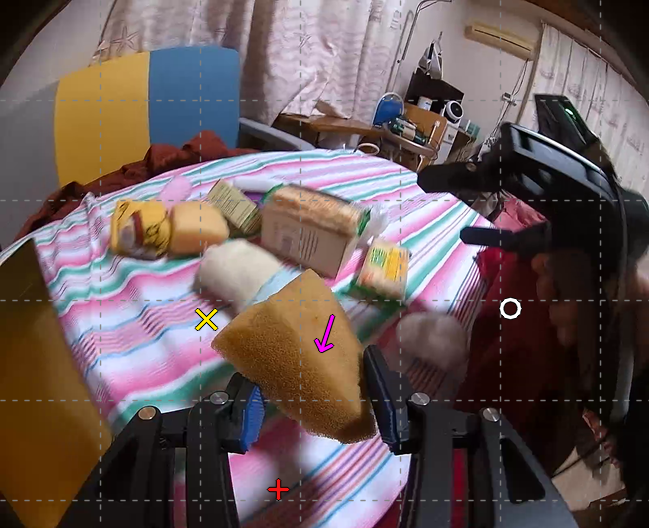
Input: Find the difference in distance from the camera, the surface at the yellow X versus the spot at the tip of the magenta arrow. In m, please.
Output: 0.096 m.
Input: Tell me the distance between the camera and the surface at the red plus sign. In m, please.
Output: 0.110 m.
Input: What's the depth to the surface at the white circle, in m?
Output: 0.165 m.
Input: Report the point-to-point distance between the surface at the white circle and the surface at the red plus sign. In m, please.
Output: 0.219 m.
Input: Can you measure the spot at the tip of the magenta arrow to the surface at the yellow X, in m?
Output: 0.134 m.
